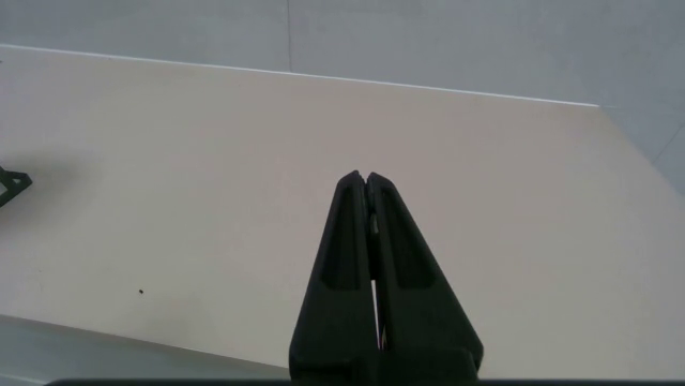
What's the depth to pixel (x=186, y=194)? No need to be exact. Use a full sentence. Relative to the camera, pixel (x=186, y=194) sits at a depth of 423 mm.
I want the one farther from the camera, pixel (x=218, y=28) or pixel (x=302, y=125). Use a full sentence. Depth comparison of pixel (x=218, y=28) and pixel (x=302, y=125): the farther is pixel (x=218, y=28).
How much distance separates the camera from pixel (x=649, y=128)? No need to be exact. Use a full sentence. The camera is separated from pixel (x=649, y=128) by 647 mm.
